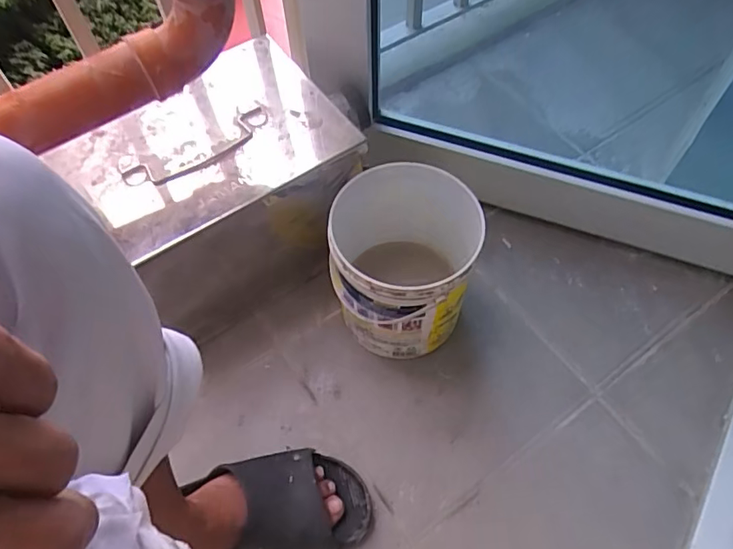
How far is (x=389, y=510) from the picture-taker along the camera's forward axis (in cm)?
61.4

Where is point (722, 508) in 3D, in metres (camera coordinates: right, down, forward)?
(0.400, 0.263, 0.601)

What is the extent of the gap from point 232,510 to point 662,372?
554 mm

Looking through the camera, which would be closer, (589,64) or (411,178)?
(411,178)

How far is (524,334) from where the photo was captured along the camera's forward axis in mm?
719

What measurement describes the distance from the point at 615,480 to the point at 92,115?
684 mm

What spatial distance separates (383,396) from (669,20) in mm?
844

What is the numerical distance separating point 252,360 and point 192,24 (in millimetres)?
409

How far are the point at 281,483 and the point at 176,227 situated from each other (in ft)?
0.980

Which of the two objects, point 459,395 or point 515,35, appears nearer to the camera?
point 459,395

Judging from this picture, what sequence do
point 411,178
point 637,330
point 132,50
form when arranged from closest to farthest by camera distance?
point 132,50 < point 411,178 < point 637,330

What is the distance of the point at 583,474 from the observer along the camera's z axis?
63.5cm

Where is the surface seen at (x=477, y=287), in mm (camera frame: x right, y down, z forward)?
(151, 18, 724)

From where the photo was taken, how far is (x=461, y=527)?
610mm

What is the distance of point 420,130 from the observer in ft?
2.535

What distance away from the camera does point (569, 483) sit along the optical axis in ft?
2.064

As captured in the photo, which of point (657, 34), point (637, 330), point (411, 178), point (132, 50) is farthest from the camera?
point (657, 34)

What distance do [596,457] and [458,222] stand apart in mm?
333

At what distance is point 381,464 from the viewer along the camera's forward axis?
2.084 ft

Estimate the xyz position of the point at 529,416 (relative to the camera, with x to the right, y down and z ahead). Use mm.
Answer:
(203, 178, 668)

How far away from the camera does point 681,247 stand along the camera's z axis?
737 millimetres

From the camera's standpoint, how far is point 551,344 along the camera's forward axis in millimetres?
717

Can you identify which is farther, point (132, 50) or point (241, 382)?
point (241, 382)
